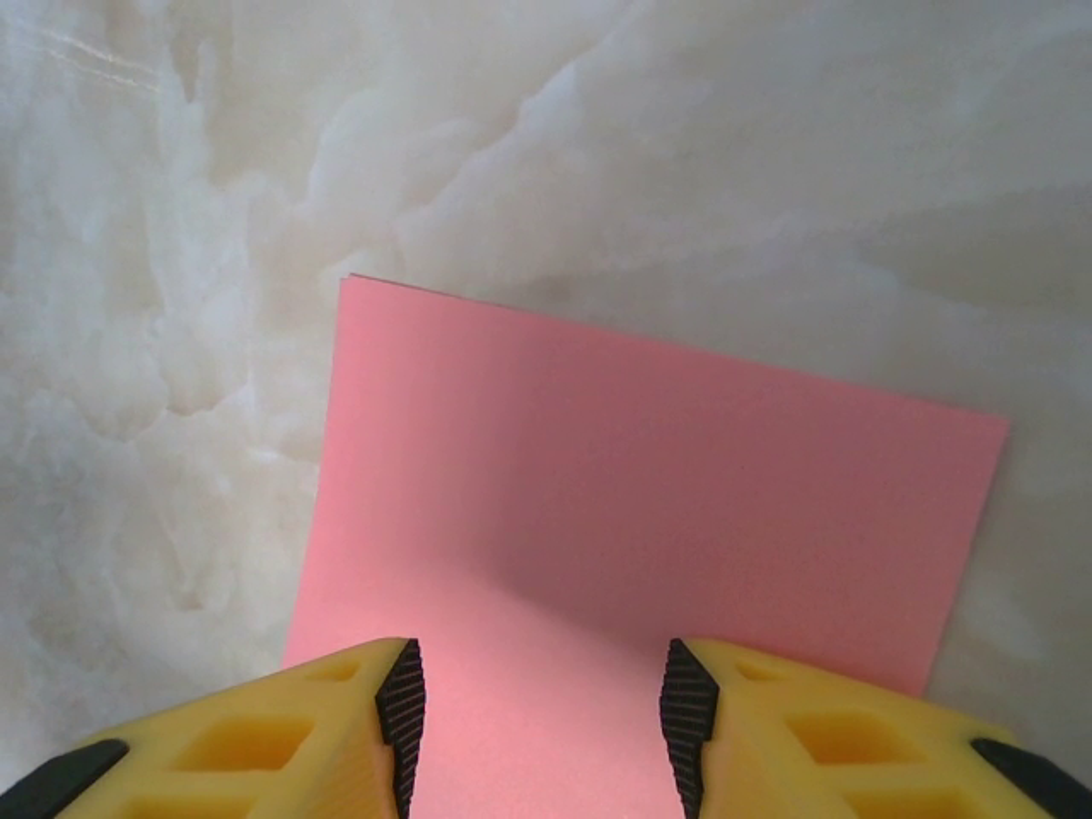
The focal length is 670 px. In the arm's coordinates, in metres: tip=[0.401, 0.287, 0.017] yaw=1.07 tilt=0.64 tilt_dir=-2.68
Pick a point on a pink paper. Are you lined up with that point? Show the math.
Pink paper: pixel (555, 495)
Going straight down, the gripper lands at: (577, 648)
Offset right in the picture ≈ -0.004 m
Offset up in the picture ≈ 0.023 m
Picture right, in the arm's axes = (cos(yaw), sin(yaw)) = (cos(1.07), sin(1.07)) = (0.480, 0.877)
Picture up, in the arm's axes = (-sin(yaw), cos(yaw)) = (-0.877, 0.480)
Move = offset right × picture right + offset up × picture up = -0.004 × (0.480, 0.877) + 0.023 × (-0.877, 0.480) = (-0.022, 0.008) m
Goal = tip + move = (0.401, 0.287) + (-0.022, 0.008) = (0.379, 0.295) m
Length of the move = √((-0.022)² + 0.008²) = 0.023 m
Lined up (within 0.02 m)? 0.023 ≥ 0.02, so no
